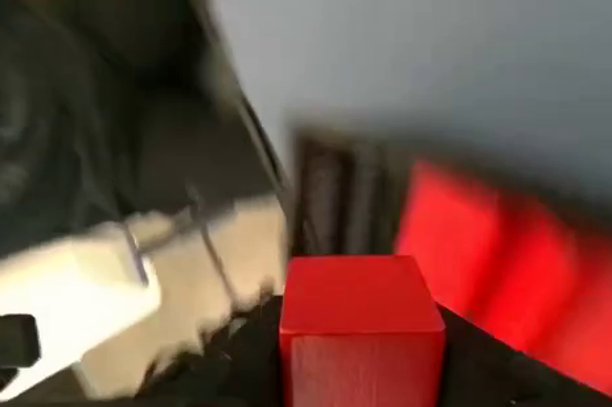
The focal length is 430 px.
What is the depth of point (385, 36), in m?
0.174
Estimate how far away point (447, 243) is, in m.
0.166
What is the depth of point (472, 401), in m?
0.070
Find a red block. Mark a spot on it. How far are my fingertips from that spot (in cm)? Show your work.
Where the fingertips would meet: at (347, 312), depth ≈ 10.9 cm
Red block: at (361, 319), depth ≈ 7.9 cm
Ahead = object depth - fingertip depth = 7.9 - 10.9 = -3.0 cm
Right of the fingertips ≈ 0.0 cm
Down from the fingertips ≈ -0.4 cm
Straight-line distance = sqrt(ahead^2 + right^2 + down^2) = sqrt((-3.0)^2 + 0.0^2 + (-0.4)^2) = 3.0 cm
